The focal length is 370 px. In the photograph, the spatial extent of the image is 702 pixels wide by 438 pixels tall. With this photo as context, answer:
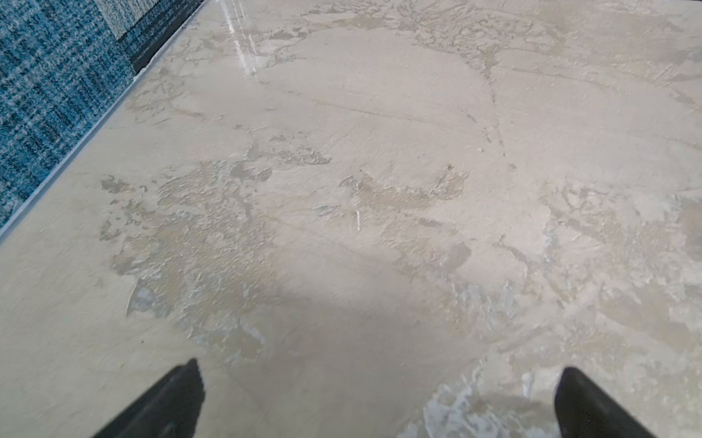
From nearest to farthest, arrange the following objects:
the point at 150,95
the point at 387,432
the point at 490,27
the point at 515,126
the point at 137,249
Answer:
the point at 387,432
the point at 137,249
the point at 515,126
the point at 150,95
the point at 490,27

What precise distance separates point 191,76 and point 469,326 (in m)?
0.248

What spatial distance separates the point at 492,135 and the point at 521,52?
3.70 inches

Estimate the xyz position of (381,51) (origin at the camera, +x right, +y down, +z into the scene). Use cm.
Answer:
(2.4, -12.5, 27.9)

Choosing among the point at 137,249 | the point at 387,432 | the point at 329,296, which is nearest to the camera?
the point at 387,432

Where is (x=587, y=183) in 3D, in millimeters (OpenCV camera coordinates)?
(138, -20, 204)

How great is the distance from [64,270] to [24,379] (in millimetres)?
48

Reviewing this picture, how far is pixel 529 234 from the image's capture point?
19.1 cm

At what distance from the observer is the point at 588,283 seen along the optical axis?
17.6 cm

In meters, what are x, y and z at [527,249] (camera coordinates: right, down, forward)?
(0.091, 0.014, 0.187)

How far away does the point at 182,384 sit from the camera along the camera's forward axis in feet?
0.332

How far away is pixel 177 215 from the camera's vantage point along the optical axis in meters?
0.213

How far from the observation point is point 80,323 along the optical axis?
18.6 cm

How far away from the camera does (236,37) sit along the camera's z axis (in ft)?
0.980

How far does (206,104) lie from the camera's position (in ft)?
0.847

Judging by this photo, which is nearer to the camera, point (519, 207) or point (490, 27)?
point (519, 207)

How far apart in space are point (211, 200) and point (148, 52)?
0.773 feet

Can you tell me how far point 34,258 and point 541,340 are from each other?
25.3 centimetres

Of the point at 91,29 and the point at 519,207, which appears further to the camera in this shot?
the point at 91,29

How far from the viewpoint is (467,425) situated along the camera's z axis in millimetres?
151

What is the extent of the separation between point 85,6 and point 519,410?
390mm

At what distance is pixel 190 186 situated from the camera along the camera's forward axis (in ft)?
0.731

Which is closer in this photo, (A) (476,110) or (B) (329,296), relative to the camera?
(B) (329,296)
